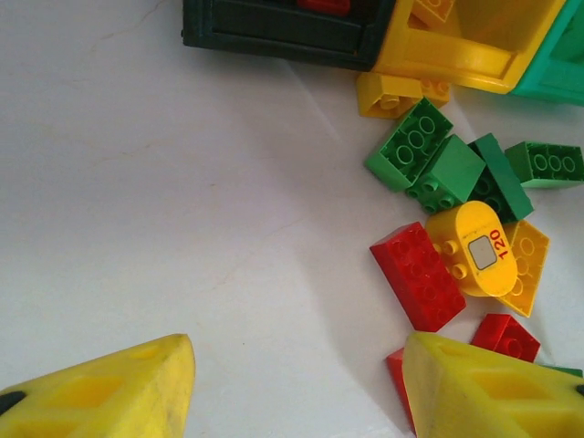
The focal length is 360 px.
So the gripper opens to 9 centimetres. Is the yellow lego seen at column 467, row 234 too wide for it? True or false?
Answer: false
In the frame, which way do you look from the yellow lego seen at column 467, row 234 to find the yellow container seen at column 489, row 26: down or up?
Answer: up
